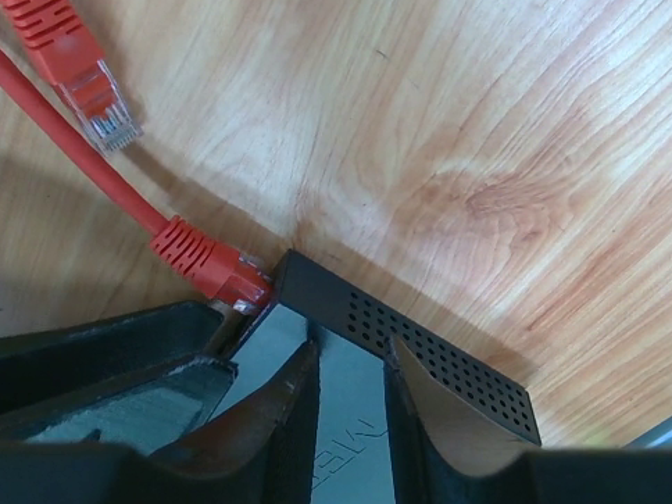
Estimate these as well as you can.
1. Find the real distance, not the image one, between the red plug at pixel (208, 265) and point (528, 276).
Close to 93 mm.
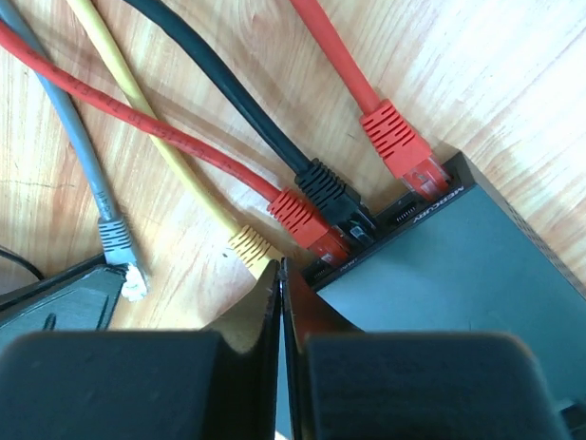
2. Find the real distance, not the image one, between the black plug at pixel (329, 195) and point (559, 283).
Close to 79 mm.
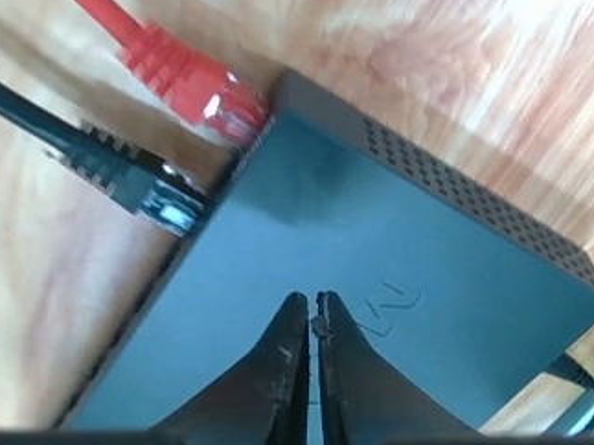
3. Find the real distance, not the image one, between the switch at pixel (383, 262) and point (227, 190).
Close to 41 mm.
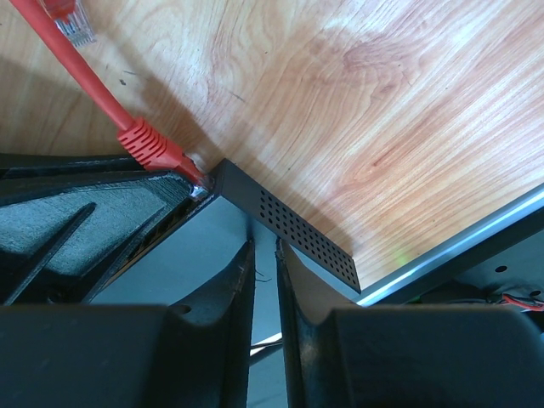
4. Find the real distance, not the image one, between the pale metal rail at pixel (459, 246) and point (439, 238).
Close to 14 mm.
